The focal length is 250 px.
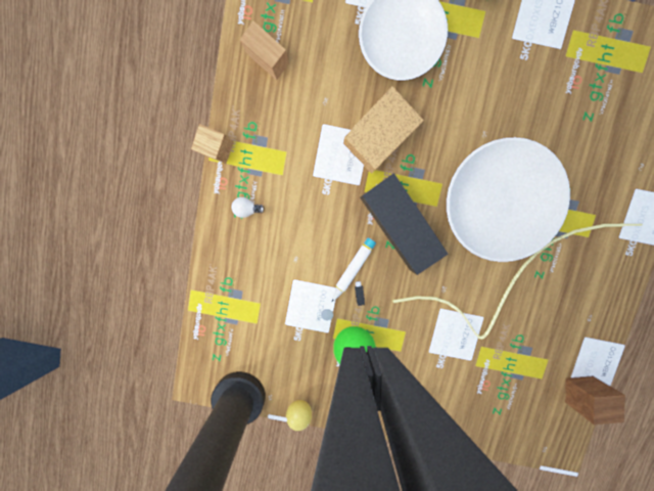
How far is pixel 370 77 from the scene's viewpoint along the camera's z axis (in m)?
0.371

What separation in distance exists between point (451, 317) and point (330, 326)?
0.204 m

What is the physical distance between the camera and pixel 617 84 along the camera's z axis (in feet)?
1.211

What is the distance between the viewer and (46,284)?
135.1cm

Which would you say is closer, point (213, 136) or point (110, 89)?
point (213, 136)

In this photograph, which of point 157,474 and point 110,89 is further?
point 157,474

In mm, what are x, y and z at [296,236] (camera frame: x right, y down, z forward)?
(-49, -14, 401)

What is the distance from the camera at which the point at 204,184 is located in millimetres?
392

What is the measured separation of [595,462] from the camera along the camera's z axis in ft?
4.751

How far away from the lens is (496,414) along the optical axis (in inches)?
17.12

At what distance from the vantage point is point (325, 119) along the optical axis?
14.91 inches

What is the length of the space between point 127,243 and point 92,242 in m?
0.187

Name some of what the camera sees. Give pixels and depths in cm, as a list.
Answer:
- bowl (508,199): 38.7 cm
- marker (354,267): 38.9 cm
- block (404,224): 36.0 cm
- box (381,130): 34.6 cm
- ball (352,340): 36.3 cm
- plug (360,294): 40.6 cm

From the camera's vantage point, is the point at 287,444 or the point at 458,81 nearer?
the point at 458,81

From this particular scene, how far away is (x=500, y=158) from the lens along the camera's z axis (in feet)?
1.199

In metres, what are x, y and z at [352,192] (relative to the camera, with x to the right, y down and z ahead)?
(0.040, -0.084, 0.392)

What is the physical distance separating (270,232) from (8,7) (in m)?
1.994

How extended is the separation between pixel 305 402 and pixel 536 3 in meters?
0.709
